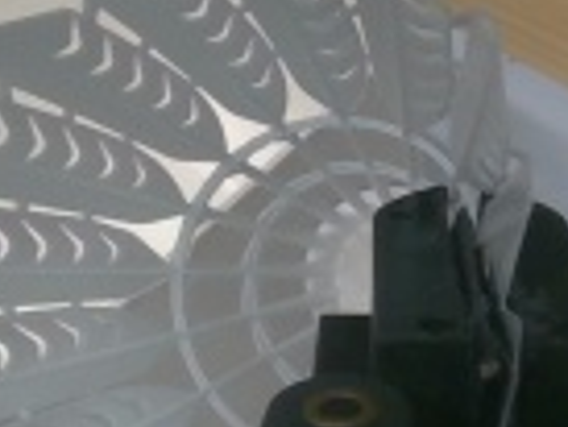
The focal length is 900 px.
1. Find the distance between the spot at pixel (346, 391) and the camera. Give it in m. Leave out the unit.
0.075
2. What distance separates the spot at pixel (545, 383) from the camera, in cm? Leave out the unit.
7.6
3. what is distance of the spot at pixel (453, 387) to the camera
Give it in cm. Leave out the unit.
7.8
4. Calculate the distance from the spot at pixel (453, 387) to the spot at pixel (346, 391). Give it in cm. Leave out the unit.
1.0
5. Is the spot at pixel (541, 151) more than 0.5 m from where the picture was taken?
No.
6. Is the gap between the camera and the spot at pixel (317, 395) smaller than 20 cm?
Yes.
